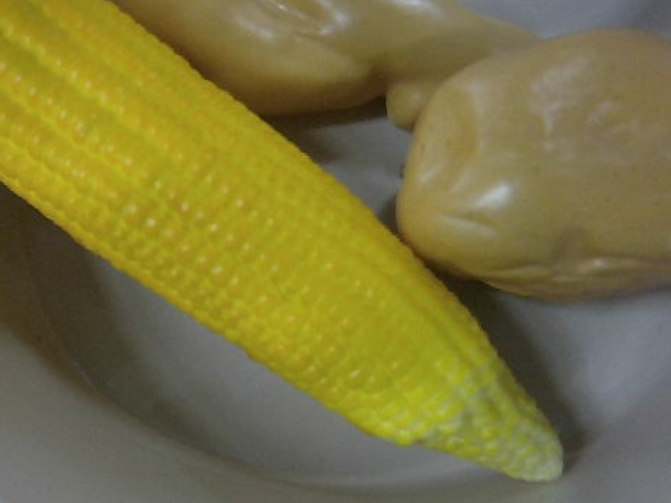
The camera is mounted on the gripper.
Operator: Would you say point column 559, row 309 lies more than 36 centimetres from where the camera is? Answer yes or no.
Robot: No
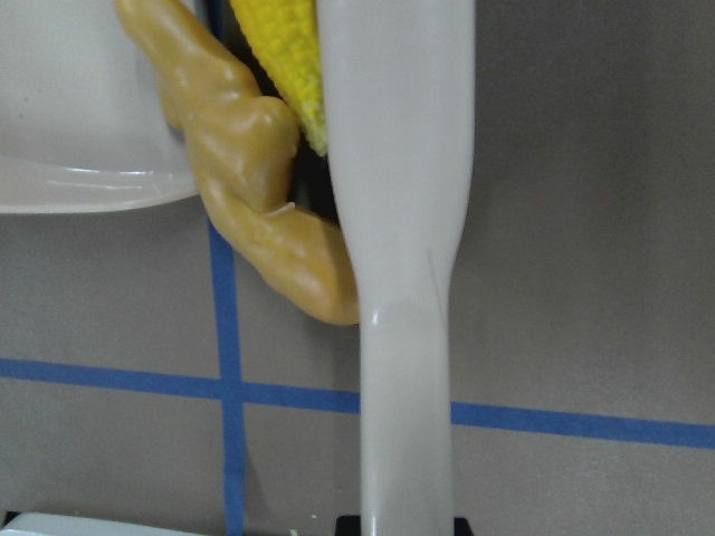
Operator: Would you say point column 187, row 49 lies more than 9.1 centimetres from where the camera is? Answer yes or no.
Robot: Yes
